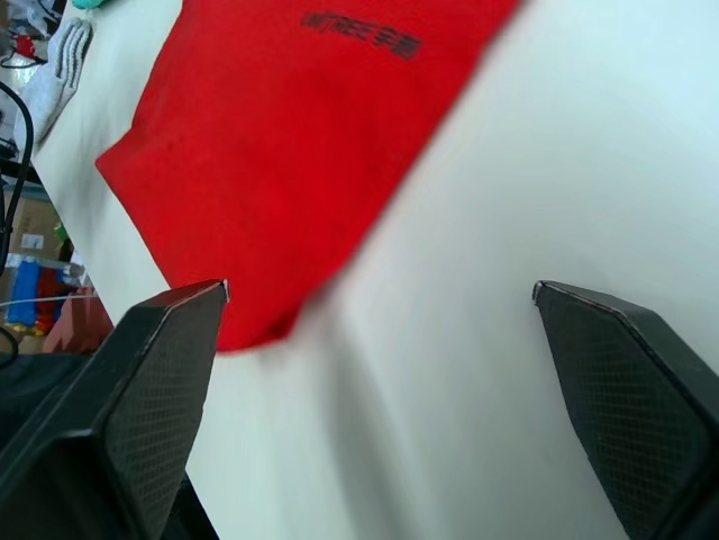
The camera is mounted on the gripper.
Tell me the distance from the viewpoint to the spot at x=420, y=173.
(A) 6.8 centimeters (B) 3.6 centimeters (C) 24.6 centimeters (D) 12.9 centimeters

D

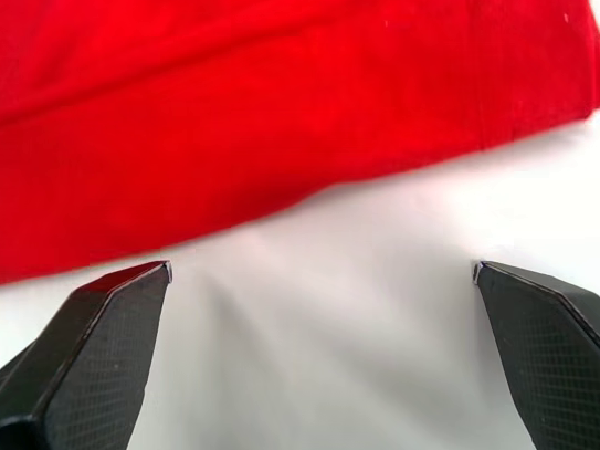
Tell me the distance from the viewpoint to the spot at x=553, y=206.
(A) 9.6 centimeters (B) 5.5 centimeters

A

